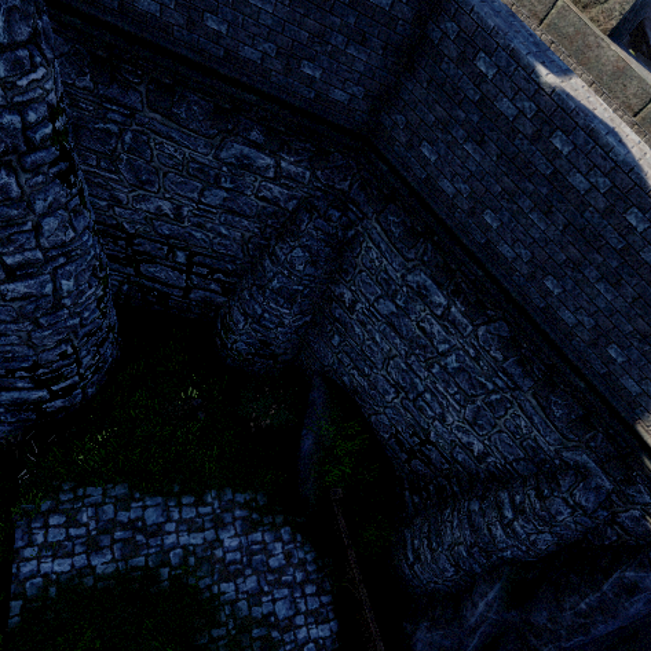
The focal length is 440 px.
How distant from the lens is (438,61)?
6978mm

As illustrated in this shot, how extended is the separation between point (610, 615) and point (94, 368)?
1303 centimetres

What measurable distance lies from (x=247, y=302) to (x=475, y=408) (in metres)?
6.48

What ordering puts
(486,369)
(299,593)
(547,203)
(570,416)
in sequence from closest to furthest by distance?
1. (547,203)
2. (570,416)
3. (486,369)
4. (299,593)

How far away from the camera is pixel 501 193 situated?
23.1ft

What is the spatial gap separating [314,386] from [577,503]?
763 cm

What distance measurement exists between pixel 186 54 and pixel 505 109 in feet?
16.5

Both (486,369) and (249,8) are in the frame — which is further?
(486,369)

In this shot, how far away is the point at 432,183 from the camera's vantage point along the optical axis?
784cm

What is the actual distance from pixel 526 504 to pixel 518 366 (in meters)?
3.25

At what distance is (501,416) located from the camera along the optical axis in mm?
9389

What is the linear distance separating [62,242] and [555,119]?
26.4 ft

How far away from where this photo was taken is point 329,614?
424 inches

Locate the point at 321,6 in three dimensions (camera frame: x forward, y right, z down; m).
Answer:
(6.84, -0.02, -4.62)

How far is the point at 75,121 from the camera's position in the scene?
9.17m

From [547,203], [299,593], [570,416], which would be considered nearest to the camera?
[547,203]

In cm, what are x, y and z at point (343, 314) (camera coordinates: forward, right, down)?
(1175, 52, -25)

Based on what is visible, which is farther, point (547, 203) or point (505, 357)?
point (505, 357)

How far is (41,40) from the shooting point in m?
6.12

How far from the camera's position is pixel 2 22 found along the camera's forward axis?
17.9 ft

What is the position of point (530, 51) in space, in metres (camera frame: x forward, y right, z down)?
(6.20, 2.86, -3.75)

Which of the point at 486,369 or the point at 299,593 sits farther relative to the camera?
the point at 299,593

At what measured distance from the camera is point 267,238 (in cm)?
1131
